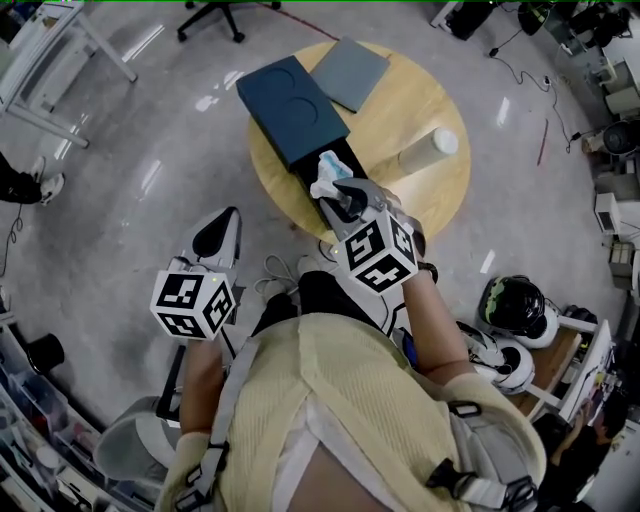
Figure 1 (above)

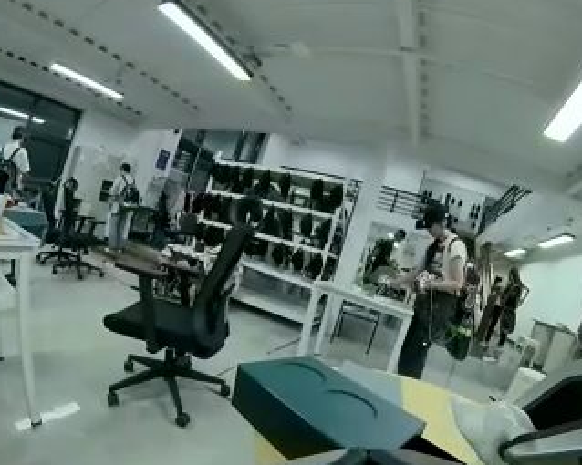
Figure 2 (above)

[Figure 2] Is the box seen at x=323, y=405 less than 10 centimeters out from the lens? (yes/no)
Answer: No.
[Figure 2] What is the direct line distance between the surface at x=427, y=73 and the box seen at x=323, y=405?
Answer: Around 294.0 centimeters.
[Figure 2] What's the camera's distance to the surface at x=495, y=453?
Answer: 12.3 centimeters from the camera.
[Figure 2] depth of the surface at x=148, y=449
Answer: About 93.1 centimeters from the camera.
